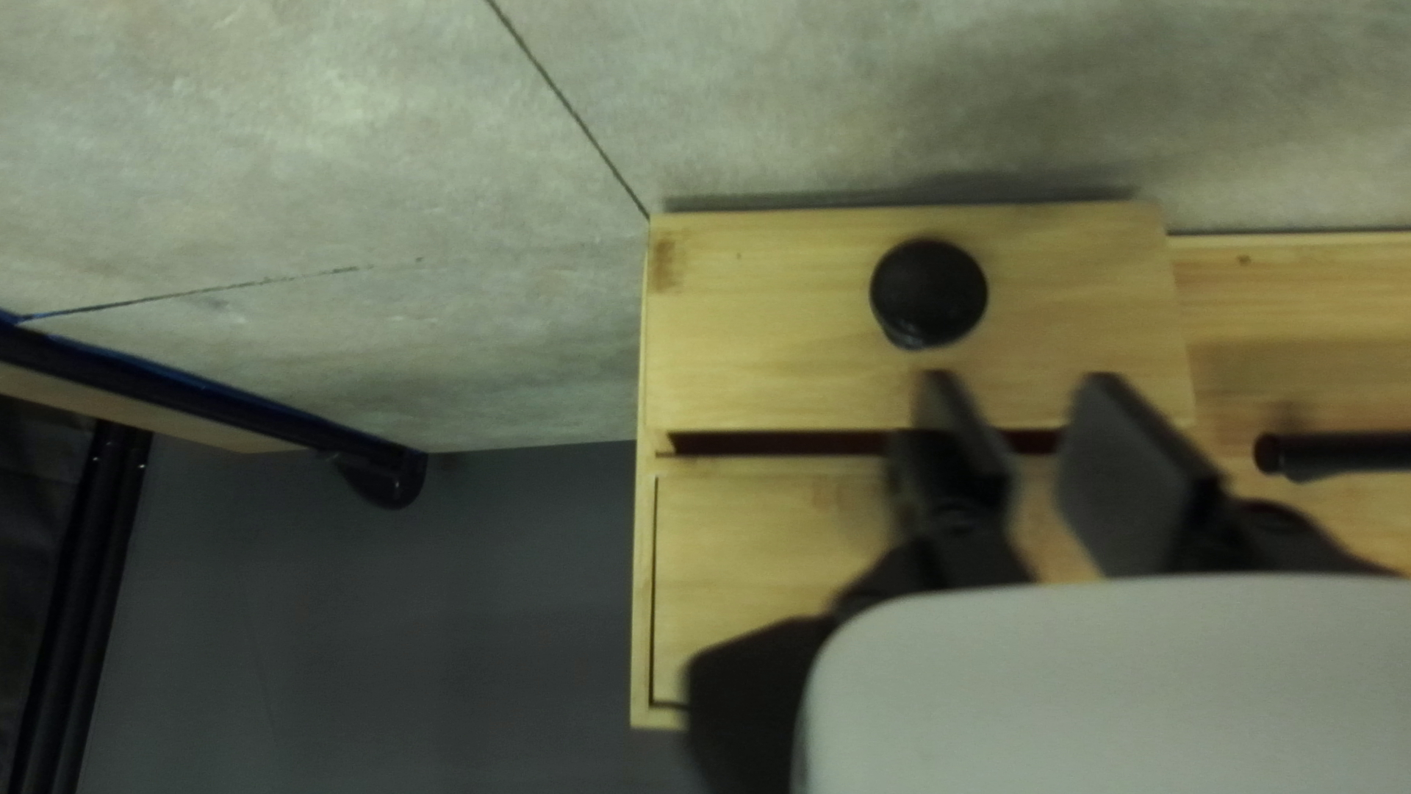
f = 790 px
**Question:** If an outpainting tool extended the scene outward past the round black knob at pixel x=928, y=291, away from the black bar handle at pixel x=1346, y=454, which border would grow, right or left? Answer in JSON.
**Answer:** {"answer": "left"}

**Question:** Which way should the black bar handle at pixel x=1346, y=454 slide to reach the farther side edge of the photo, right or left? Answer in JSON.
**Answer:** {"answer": "left"}

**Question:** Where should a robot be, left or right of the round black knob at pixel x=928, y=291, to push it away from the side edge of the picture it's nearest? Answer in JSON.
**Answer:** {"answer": "right"}

